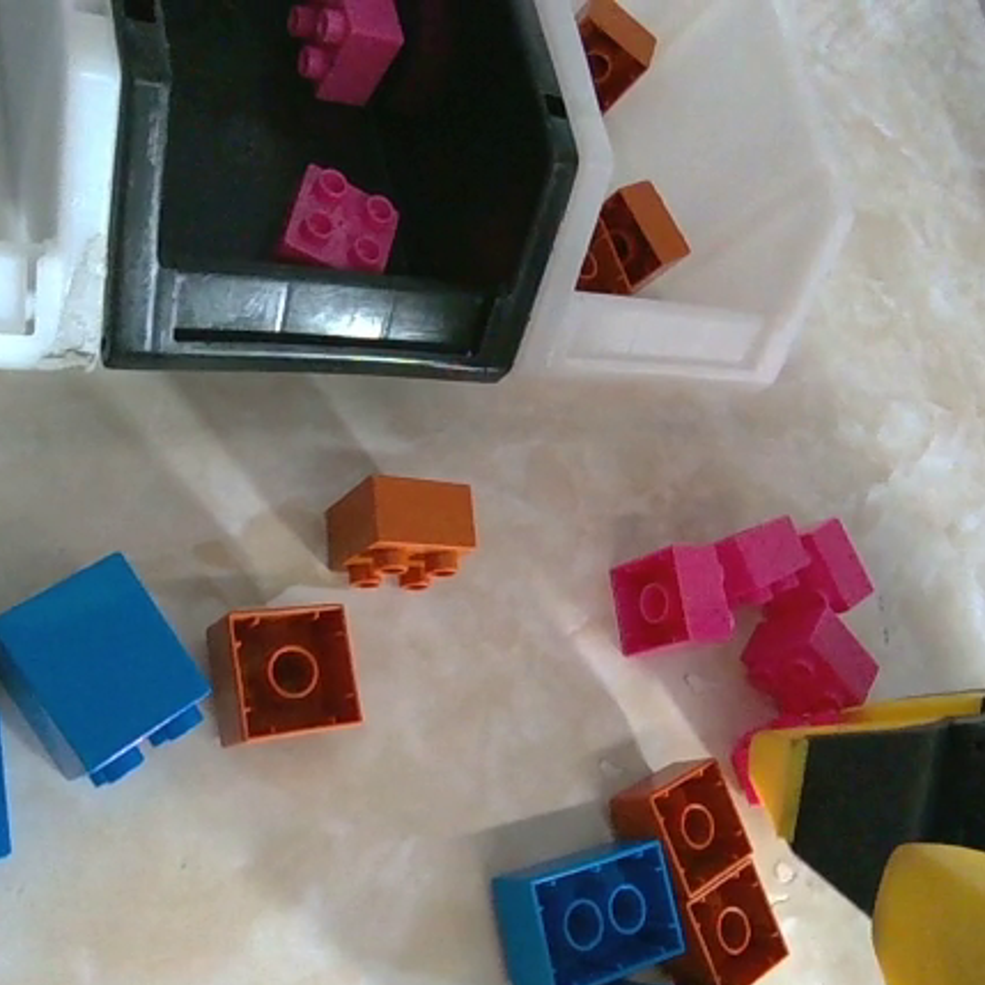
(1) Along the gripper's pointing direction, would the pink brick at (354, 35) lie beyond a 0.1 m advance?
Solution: yep
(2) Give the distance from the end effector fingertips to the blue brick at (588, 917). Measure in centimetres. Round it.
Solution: around 18 cm
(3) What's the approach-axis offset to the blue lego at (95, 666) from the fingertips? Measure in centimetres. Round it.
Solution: around 9 cm
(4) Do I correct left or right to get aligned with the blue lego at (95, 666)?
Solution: left
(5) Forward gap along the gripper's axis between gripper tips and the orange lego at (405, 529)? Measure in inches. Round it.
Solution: around 6 in
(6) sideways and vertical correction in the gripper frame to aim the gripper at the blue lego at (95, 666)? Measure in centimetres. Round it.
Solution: left: 7 cm, down: 3 cm
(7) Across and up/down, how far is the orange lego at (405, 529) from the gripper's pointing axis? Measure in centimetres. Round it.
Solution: left: 1 cm, down: 3 cm
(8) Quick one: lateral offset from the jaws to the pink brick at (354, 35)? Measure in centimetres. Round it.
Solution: left: 2 cm
